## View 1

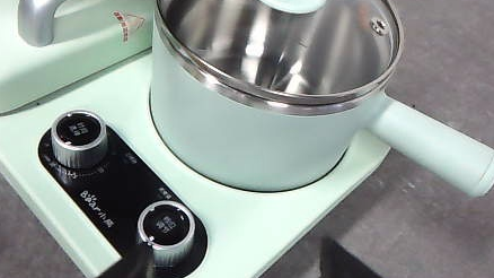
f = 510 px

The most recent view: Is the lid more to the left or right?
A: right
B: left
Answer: A
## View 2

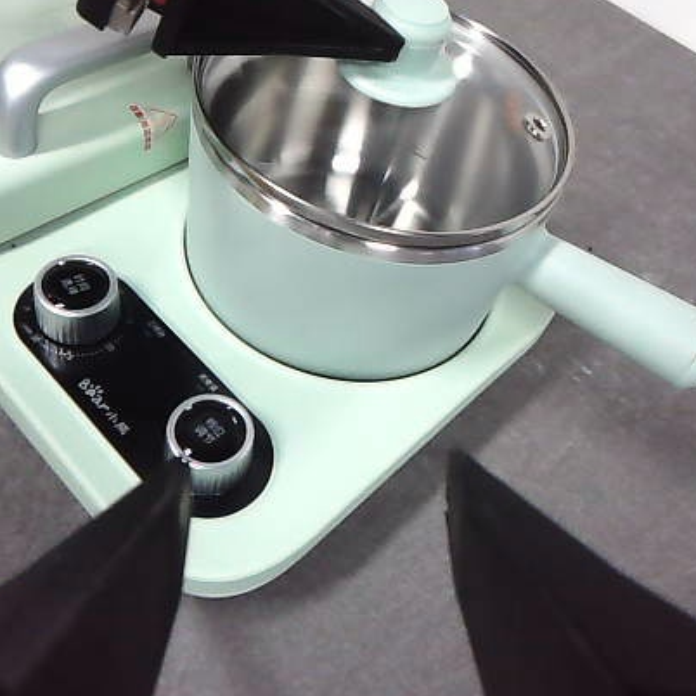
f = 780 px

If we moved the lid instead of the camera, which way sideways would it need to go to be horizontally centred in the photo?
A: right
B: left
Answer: B
